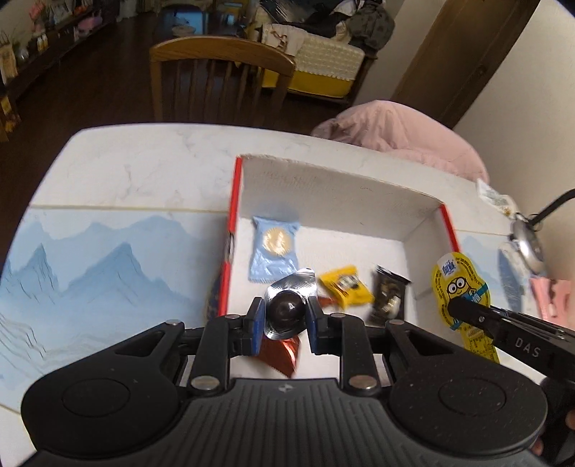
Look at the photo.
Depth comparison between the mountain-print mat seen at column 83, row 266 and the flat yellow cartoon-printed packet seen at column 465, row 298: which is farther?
The mountain-print mat.
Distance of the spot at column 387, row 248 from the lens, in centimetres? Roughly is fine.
40 cm.
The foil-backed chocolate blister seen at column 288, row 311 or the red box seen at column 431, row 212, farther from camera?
The red box.
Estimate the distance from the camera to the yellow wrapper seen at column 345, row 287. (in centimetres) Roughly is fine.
32 cm.
